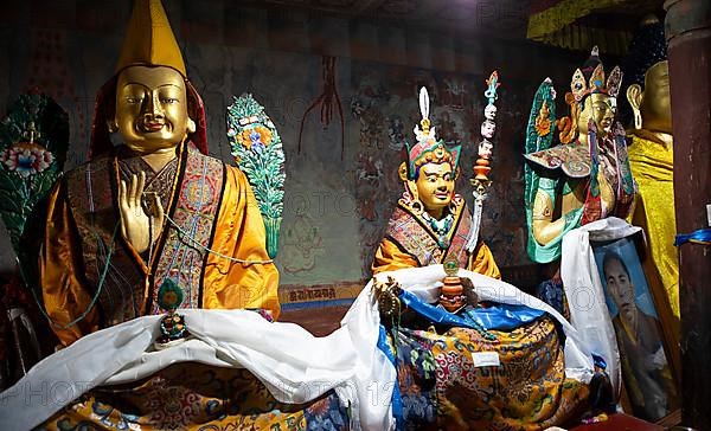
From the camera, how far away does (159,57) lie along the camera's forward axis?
2512 millimetres

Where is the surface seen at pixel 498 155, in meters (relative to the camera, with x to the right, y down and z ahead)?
(1.00, -0.42, 4.46)

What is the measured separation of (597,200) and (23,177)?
274 cm

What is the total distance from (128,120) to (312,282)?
5.20ft

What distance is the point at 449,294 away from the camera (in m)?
2.86

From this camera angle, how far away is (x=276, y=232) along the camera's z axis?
2.68m

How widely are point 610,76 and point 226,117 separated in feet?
7.22

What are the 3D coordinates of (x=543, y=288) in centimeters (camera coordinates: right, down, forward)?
(100, 39, 337)

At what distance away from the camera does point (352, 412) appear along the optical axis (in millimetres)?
2402

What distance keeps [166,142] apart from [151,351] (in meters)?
0.83

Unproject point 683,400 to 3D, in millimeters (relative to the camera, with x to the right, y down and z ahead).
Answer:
(1449, 820, 2803)

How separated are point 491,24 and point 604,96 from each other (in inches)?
40.3

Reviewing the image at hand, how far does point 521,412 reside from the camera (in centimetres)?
269

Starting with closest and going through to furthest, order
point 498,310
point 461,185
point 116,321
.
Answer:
point 116,321, point 498,310, point 461,185

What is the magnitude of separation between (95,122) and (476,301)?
1.83 metres

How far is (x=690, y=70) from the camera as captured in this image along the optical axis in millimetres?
2707

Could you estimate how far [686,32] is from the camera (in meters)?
2.71

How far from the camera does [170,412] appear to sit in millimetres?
2154

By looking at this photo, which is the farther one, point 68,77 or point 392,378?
point 68,77

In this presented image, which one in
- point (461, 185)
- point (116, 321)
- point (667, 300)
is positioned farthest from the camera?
point (461, 185)

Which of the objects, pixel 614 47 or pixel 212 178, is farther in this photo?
pixel 614 47

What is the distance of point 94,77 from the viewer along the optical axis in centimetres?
322

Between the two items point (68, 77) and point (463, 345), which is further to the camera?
point (68, 77)
